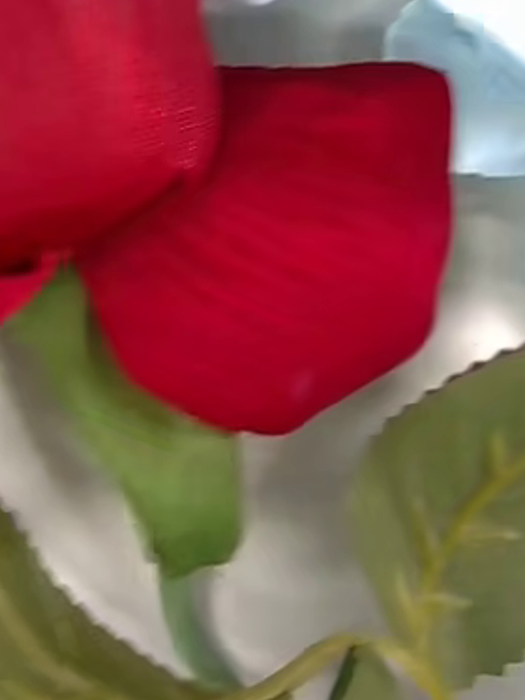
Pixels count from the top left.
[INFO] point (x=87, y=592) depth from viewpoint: 10.8 centimeters
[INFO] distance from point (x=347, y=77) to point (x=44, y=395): 6.0 centimeters
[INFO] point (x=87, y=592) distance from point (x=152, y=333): 5.9 centimeters
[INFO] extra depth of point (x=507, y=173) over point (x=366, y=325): 2.1 centimeters
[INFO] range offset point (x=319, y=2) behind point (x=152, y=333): 3.2 centimeters
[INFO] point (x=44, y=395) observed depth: 10.4 centimeters
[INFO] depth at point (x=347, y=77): 7.9 centimeters
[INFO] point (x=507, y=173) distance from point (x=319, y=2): 3.4 centimeters
